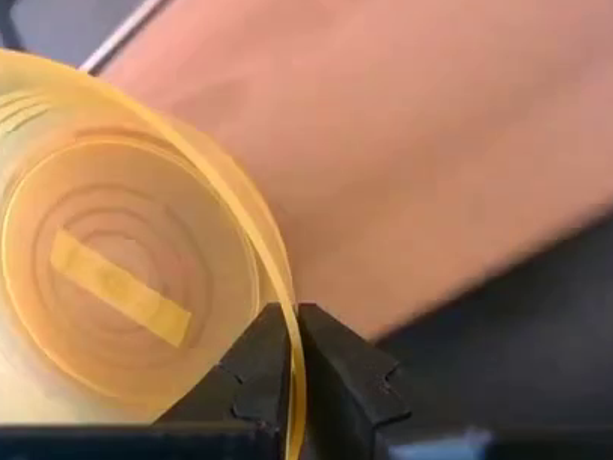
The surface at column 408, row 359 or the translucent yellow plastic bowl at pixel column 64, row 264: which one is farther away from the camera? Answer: The surface at column 408, row 359 sits farther back.
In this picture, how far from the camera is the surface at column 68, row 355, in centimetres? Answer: Maybe 14.4 cm.
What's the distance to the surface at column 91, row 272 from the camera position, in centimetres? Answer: The depth is 14.1 cm.
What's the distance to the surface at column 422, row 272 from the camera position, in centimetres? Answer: Estimated at 21.3 cm.
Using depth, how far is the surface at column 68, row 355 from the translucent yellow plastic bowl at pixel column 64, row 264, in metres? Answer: Estimated: 0.029 m.
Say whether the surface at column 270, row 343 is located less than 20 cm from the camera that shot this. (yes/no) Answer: yes
